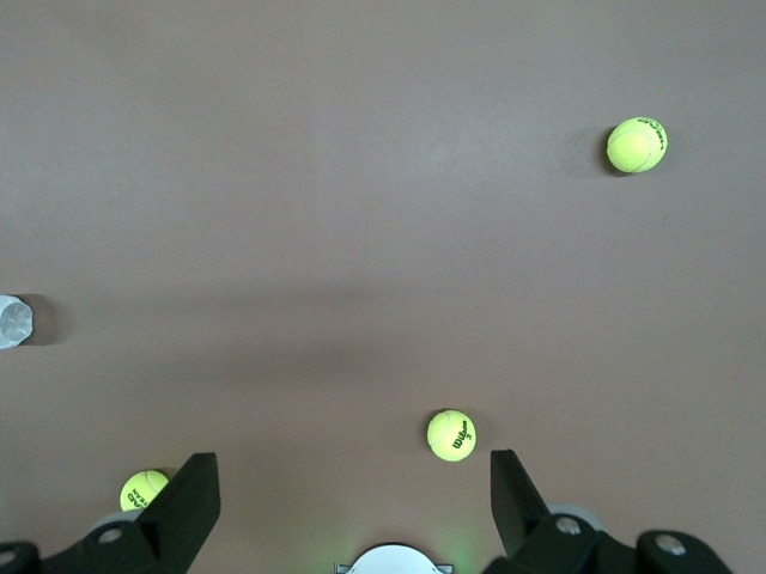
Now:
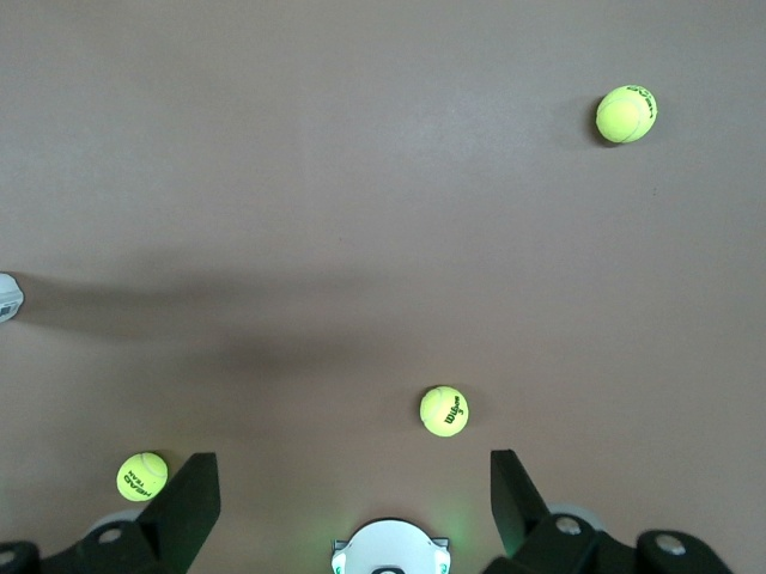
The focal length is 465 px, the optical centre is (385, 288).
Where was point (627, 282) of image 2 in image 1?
[636, 310]
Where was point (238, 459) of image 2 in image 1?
[243, 479]
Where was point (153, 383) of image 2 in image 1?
[160, 400]
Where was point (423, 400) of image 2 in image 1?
[430, 423]
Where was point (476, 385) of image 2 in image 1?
[484, 410]
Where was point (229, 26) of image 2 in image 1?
[248, 52]
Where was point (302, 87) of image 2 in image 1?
[318, 112]
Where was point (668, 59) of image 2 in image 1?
[678, 92]
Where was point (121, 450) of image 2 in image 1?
[125, 467]
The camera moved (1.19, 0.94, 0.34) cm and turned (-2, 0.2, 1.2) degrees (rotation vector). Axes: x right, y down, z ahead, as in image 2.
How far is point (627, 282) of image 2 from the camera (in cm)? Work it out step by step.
In image 1: (636, 310)
Lens distortion: small
Corrected for the turn = (636, 310) rotated by (2, -0.2, -1.2) degrees = (634, 288)
Parallax in x = 634 - 627 = 7 px, too small to triangulate
Estimated depth: about 64.6 cm
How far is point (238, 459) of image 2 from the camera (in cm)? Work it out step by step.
In image 1: (243, 479)
Lens distortion: small
Corrected for the turn = (243, 479) rotated by (2, -0.2, -1.2) degrees = (247, 463)
Parallax in x = 247 - 238 = 9 px, too small to triangulate
Estimated depth: about 71.8 cm
